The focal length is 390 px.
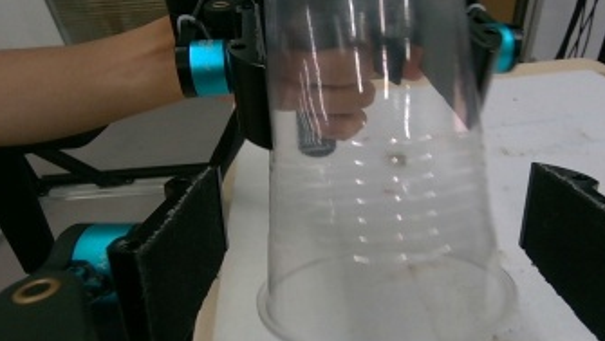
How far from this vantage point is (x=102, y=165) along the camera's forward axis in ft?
6.041

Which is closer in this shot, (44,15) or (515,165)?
(515,165)

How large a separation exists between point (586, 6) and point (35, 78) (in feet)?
4.516

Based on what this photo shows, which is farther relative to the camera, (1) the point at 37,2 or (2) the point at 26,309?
(1) the point at 37,2

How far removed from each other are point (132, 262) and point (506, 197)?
33.7 cm

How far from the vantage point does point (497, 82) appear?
1.730 ft

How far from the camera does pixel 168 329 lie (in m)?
0.074

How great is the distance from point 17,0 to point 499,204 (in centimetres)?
221.8

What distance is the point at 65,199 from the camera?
169.3cm

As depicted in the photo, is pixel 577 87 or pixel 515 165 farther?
pixel 577 87

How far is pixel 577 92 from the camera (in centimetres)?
47.8

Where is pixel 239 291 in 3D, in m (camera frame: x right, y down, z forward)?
(-0.045, 0.086, 0.285)

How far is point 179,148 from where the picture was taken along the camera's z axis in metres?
1.889

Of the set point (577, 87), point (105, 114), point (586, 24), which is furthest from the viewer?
point (586, 24)

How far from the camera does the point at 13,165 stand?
18.97 inches

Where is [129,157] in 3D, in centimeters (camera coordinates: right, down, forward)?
(-79.7, -5.9, 187.6)

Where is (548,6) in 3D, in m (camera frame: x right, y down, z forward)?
(1.161, -0.778, 1.758)

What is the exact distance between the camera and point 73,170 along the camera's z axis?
1626 mm

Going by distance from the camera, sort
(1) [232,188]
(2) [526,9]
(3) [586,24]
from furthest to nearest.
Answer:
(2) [526,9] → (3) [586,24] → (1) [232,188]

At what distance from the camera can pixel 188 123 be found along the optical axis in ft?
6.917

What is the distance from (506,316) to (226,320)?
0.598ft

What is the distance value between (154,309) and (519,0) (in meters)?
2.174
